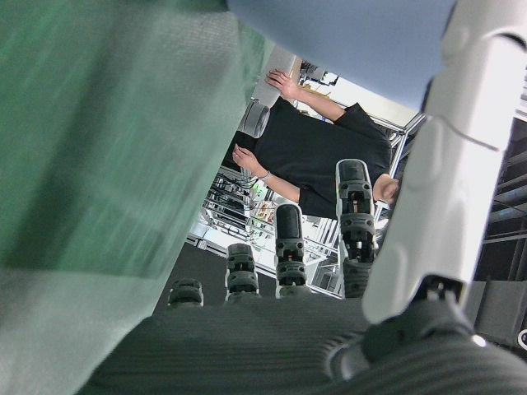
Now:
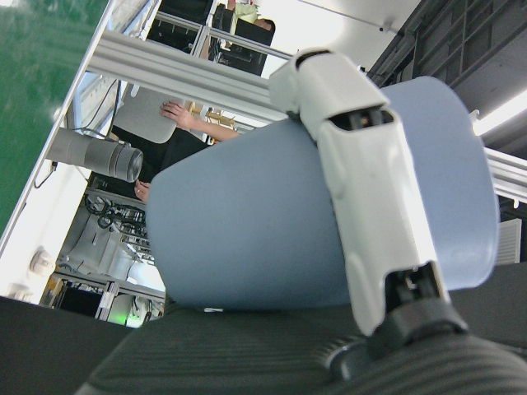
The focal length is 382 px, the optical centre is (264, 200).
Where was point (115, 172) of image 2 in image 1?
[244, 127]
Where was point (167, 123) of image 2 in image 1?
[272, 91]
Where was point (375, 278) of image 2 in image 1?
moved
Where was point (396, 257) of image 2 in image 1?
moved
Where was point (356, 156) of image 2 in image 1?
moved
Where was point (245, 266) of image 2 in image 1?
out of view
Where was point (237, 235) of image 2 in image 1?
out of view
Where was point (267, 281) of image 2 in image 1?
out of view
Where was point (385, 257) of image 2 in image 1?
moved
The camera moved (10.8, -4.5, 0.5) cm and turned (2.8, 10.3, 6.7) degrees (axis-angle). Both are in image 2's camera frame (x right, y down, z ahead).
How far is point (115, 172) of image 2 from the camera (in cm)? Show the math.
In image 1: (244, 127)
Lens distortion: small
Corrected for the turn = (244, 127) rotated by (-2.8, -10.3, -6.7) degrees = (167, 151)
Disparity in x = 167 - 115 = 52 px
Pixels from centre = 167 - 264 = -97 px
Depth = (focal length · move right - pixels from centre · move ahead) / disparity = (382 · 10.8 - (-97) · 0.5) / 52 = (4125.6 - (-48.5)) / 52 = 4174.1 / 52 = 80.3 cm
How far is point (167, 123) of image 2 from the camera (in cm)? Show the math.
In image 1: (272, 91)
Lens distortion: small
Corrected for the turn = (272, 91) rotated by (-2.8, -10.3, -6.7) degrees = (191, 113)
Disparity in x = 191 - 167 = 24 px
Pixels from centre = 191 - 264 = -73 px
Depth = (focal length · move right - pixels from centre · move ahead) / disparity = (382 · 10.8 - (-73) · 0.5) / 24 = (4125.6 - (-36.5)) / 24 = 4162.1 / 24 = 173.4 cm
